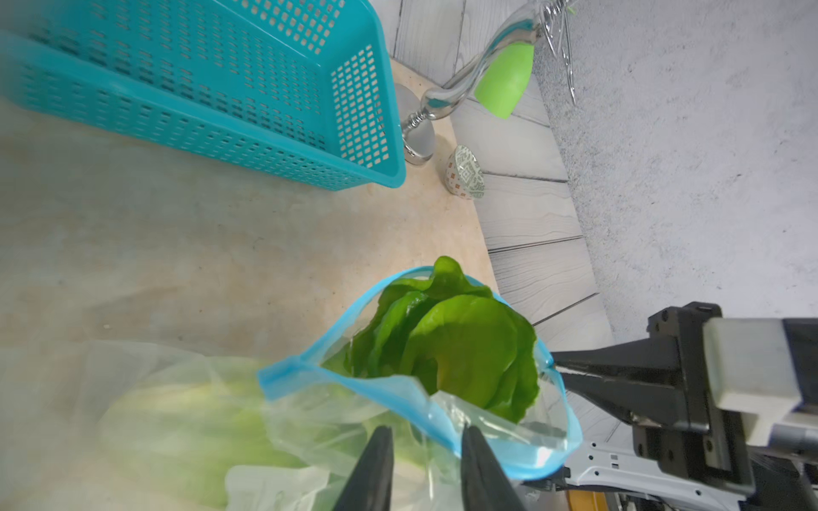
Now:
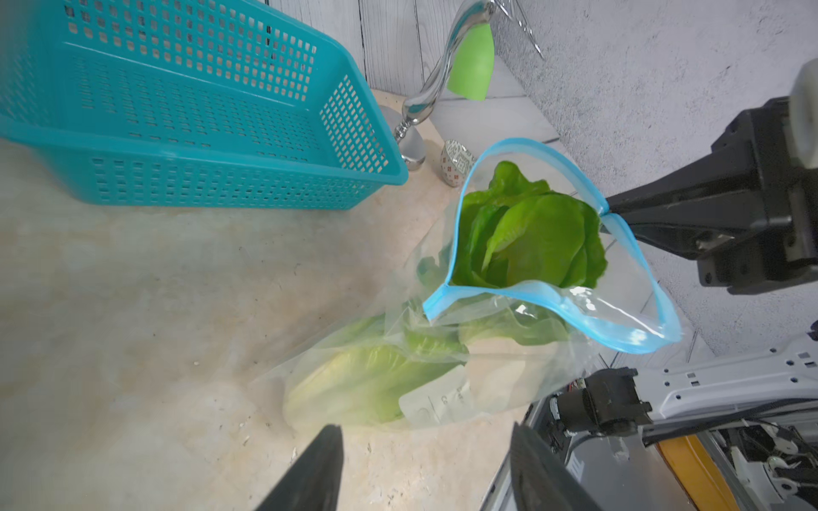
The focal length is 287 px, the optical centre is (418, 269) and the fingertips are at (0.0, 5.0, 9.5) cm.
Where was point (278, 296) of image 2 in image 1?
[227, 269]
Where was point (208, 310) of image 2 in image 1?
[138, 268]
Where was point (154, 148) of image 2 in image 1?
[101, 75]
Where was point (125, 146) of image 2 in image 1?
[63, 63]
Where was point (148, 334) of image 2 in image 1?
[52, 280]
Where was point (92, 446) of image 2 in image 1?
out of view
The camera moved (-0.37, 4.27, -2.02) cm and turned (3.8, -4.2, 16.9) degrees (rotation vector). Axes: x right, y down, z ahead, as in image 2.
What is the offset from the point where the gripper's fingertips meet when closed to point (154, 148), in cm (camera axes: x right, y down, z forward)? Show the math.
Match in image 1: (101, 75)
Lens distortion: small
Without the rotation = (101, 75) rotated by (-3.8, 4.2, -16.9) degrees = (118, 200)
Disparity in y = 200 - 148 = 52 px
Pixels from centre = 200 - 269 = -69 px
Depth = (focal length * move down - pixels from centre * move ahead) / disparity = (287 * 4.27 - (-69) * (-2.02)) / 52 = (1225.49 - 139.38) / 52 = 1086.11 / 52 = 20.9 cm
Right of the camera: about -19.3 cm
Down from the camera: about -8.3 cm
Offset = (right, down, depth) - fingertips = (-19.3, -8.3, 20.9) - (0.0, 5.0, 9.5) = (-19.3, -13.3, 11.4) cm
Between the fingers? no
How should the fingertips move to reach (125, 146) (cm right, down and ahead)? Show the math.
Match in image 1: (63, 63)
Lens distortion: small
Without the rotation = (63, 63) rotated by (-3.8, 4.2, -16.9) degrees = (86, 201)
Disparity in y = 201 - 146 = 55 px
Pixels from centre = 201 - 269 = -68 px
Depth = (focal length * move down - pixels from centre * move ahead) / disparity = (287 * 4.27 - (-68) * (-2.02)) / 55 = (1225.49 - 137.36) / 55 = 1088.13 / 55 = 19.8 cm
Right of the camera: about -20.2 cm
Down from the camera: about -8.0 cm
Offset = (right, down, depth) - fingertips = (-20.2, -8.0, 19.8) - (0.0, 5.0, 9.5) = (-20.2, -13.0, 10.3) cm
Between the fingers? no
